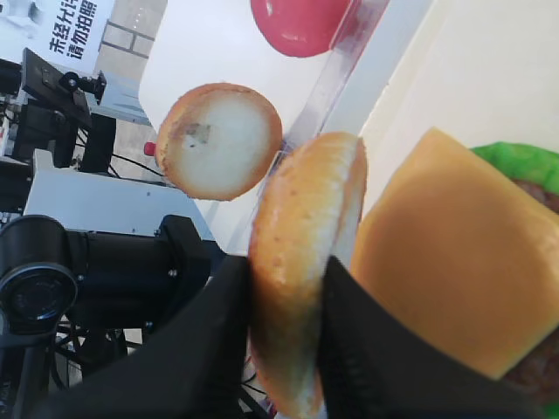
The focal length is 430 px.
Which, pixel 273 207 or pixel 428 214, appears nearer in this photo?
pixel 273 207

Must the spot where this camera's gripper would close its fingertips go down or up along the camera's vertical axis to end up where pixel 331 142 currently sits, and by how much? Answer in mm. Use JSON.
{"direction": "up", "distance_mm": 40}

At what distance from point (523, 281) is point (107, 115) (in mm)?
1323

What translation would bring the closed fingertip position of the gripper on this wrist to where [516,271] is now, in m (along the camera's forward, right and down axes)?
(0.023, 0.080, 0.001)

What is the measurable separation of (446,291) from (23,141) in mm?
2874

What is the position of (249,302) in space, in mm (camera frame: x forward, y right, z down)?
(112, -9, 28)

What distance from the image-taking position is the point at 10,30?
2354 millimetres

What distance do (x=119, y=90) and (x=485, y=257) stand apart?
3.783 feet

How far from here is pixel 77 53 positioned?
256.1cm

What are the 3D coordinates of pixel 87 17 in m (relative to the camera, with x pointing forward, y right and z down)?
(2.518, -1.137, -1.048)

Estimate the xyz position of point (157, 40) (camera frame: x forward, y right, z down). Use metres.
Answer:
(0.648, -0.188, -0.235)

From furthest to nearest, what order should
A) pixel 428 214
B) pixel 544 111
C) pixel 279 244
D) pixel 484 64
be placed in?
pixel 484 64
pixel 544 111
pixel 428 214
pixel 279 244

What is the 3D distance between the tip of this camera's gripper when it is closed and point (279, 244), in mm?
21

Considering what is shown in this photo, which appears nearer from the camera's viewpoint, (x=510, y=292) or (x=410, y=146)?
(x=510, y=292)

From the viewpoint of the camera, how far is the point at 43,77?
106.6 centimetres

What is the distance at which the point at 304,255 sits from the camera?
0.103m

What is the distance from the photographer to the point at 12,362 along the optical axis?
1.381 feet

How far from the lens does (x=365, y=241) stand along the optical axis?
0.656ft

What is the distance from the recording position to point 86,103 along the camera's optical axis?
1.170 metres

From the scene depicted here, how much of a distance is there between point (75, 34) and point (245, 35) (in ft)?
8.242

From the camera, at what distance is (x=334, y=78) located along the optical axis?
280mm

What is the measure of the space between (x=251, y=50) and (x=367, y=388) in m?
0.407

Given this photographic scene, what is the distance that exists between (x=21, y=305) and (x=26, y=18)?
2.564m

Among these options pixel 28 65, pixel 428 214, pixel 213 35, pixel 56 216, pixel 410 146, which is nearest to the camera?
pixel 428 214

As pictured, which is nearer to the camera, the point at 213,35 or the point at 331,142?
the point at 331,142

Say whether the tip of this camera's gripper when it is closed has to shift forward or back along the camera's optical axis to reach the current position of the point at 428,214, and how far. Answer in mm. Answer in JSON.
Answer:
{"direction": "forward", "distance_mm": 53}

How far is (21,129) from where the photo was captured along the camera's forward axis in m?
2.519
